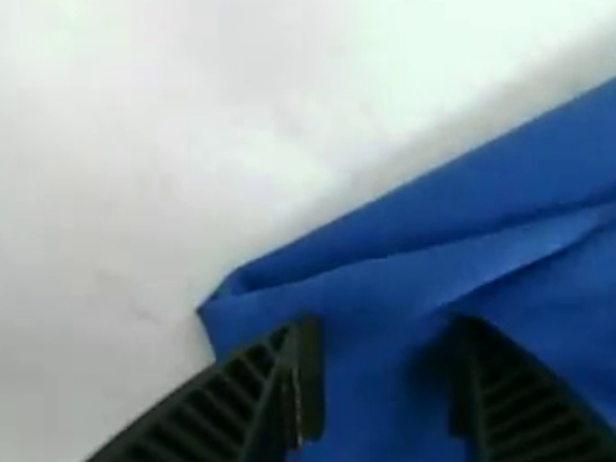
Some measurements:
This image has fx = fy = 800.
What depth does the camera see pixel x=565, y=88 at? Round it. 12 centimeters
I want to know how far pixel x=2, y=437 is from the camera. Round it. 15 centimeters
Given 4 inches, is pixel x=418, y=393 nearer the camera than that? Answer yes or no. No
